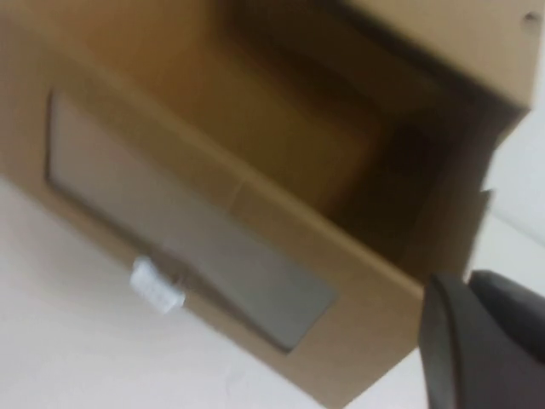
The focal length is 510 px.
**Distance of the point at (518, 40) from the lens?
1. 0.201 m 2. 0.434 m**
2

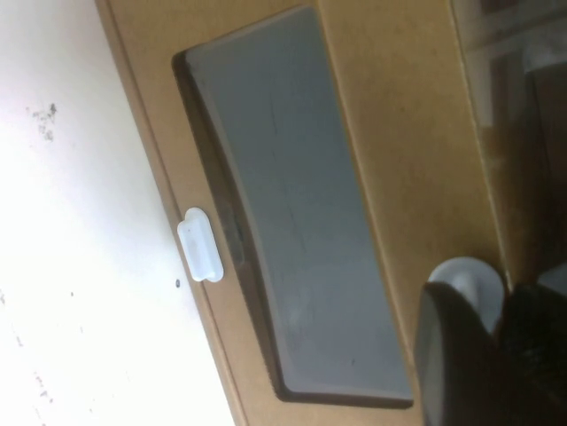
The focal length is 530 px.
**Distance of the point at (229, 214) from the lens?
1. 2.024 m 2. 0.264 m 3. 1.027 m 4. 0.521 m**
2

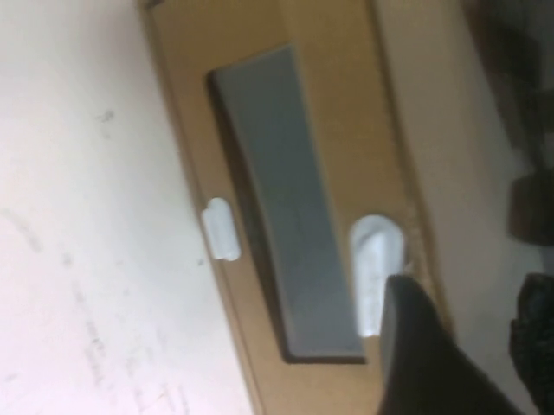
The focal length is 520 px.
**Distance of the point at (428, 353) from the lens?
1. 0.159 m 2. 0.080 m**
2

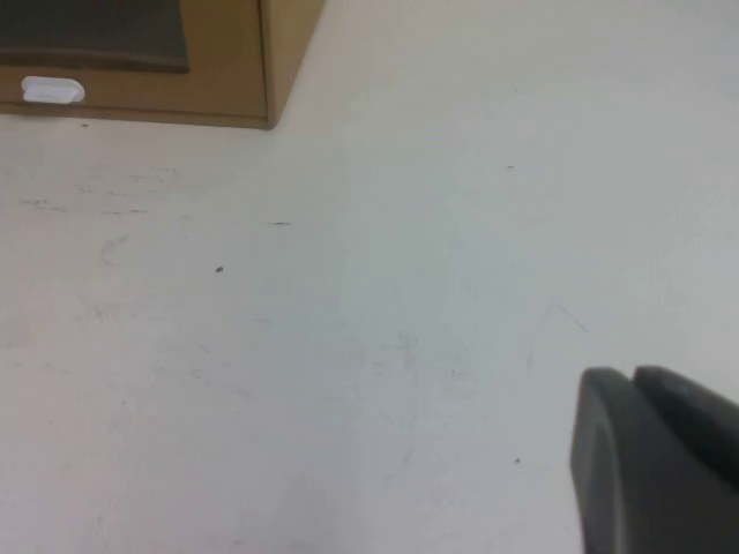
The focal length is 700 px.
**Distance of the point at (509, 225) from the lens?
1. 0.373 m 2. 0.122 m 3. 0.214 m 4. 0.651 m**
1

